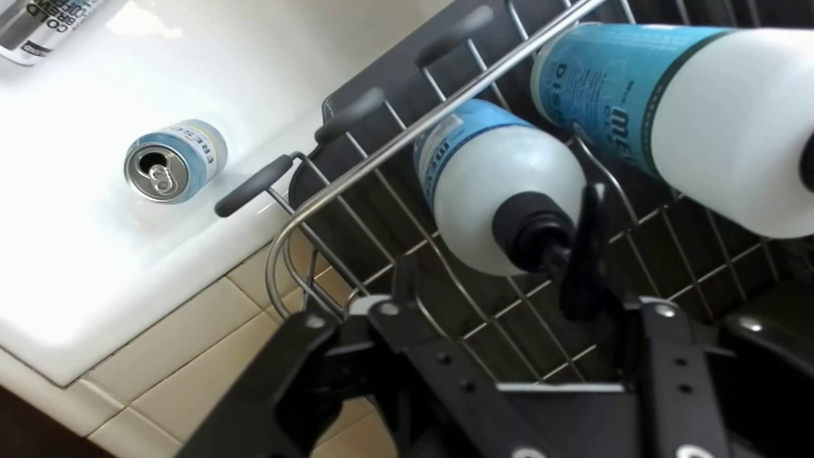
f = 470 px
Let's figure out how wide the bluish can near (175, 159) is. Measure in centimetres.
=> 6.5 centimeters.
Need depth of the blue label near (477, 118) from the camera. Measure in centimetres.
=> 22.2 centimeters.
ok so the bluish can near (175, 159) and the larger similar bottle near (712, 121), which one is further away from the camera in this shot
=> The bluish can.
